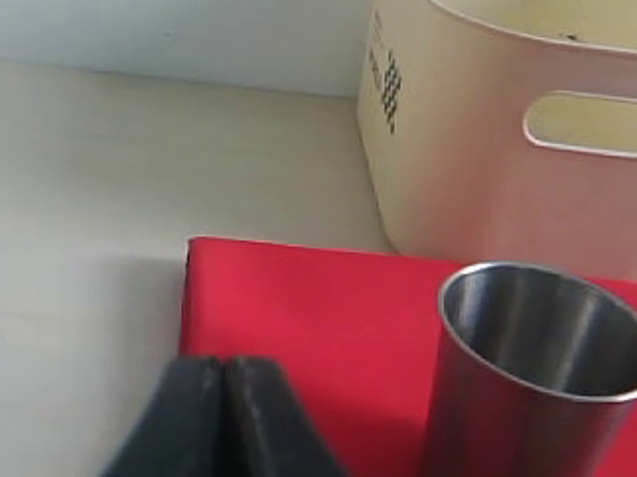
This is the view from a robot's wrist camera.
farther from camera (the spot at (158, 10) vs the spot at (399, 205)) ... The spot at (158, 10).
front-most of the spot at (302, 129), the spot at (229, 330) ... The spot at (229, 330).
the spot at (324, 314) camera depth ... 43.5 centimetres.
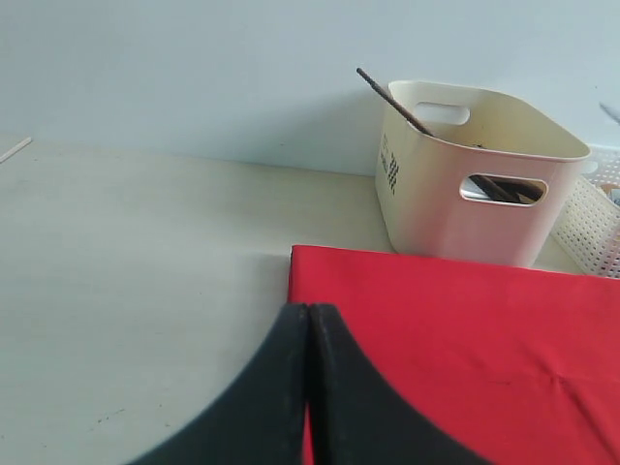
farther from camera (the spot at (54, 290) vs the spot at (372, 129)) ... The spot at (372, 129).
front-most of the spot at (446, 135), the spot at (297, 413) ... The spot at (297, 413).
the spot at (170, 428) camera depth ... 31.5 centimetres.
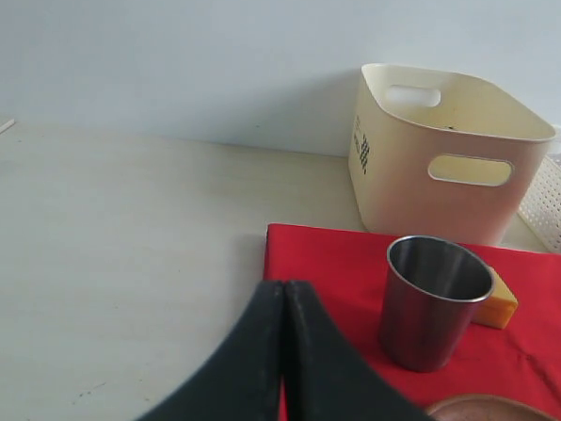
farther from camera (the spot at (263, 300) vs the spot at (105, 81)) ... The spot at (105, 81).
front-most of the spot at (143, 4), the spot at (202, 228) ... The spot at (202, 228).
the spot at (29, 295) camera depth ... 39.9 centimetres.
